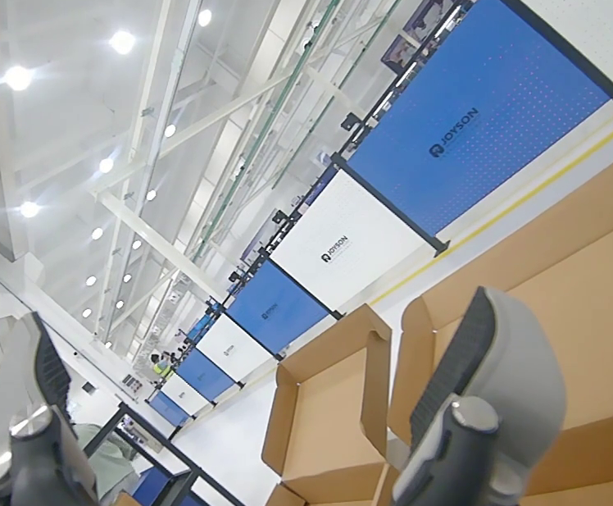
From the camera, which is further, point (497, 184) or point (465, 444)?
point (497, 184)

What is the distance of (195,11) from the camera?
13.716 feet

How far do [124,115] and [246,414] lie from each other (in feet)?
13.25

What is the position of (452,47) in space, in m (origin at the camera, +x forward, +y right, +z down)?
(2.542, 0.848, -1.199)

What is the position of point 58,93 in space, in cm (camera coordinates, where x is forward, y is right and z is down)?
(373.6, -250.5, -168.0)

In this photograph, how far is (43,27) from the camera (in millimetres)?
3186

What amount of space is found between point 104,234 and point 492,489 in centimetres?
669.9

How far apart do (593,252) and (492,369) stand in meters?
0.51

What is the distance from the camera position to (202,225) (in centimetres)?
632.5

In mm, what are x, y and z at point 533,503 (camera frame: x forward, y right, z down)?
(410, 231, 252)

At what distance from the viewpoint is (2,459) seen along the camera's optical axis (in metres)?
0.07

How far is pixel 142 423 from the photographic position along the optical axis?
50.11 inches

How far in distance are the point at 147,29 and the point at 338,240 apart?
3.21 m

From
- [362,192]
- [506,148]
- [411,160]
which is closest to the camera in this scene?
[506,148]

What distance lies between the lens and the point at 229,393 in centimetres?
570.5

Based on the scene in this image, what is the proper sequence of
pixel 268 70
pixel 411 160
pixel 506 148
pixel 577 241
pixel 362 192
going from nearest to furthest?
pixel 577 241, pixel 506 148, pixel 411 160, pixel 362 192, pixel 268 70

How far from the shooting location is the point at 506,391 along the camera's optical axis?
86 mm

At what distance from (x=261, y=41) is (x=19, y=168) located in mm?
3575

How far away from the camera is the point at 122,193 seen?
5303mm

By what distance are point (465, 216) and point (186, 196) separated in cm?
437.3

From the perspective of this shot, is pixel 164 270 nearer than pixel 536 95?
No

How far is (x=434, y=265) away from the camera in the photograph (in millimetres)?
3615

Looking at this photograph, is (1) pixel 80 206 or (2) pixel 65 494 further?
(1) pixel 80 206
